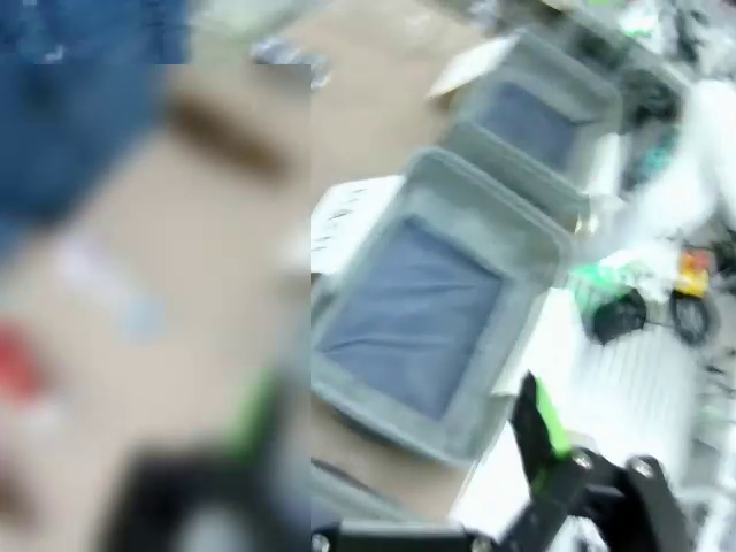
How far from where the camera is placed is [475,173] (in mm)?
474

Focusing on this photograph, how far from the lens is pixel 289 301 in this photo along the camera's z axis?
1.540 feet

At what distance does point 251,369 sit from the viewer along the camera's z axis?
431 millimetres
